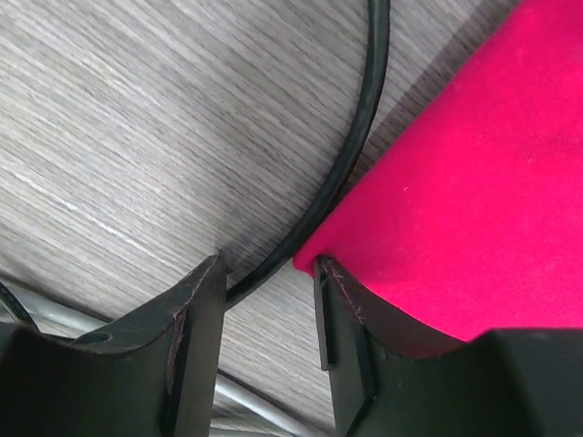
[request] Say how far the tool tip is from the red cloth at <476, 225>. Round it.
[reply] Roughly 3in.
